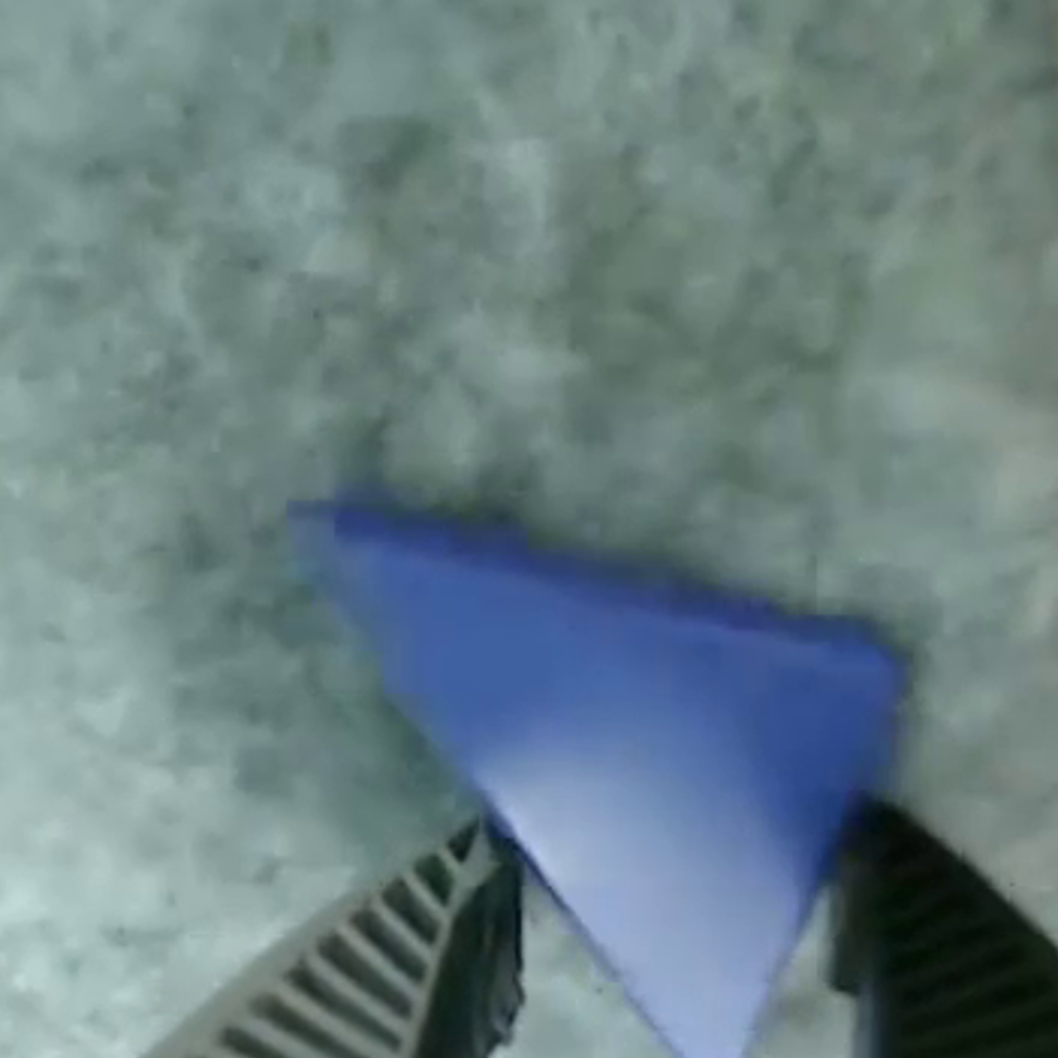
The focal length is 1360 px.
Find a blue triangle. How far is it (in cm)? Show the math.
Location: (616, 718)
Edge pixels: (492, 812), (763, 601)
Size in pixels = sqrt((763 - 492)^2 + (812 - 601)^2) = 343 px
Physical size: about 2.6 cm
Depth = focal length * physical size / size in pixels = 1360 * 2.6 / 343 = 10.3 cm
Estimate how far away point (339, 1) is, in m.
0.083
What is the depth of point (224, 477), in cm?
9.5
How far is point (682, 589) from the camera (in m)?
0.100
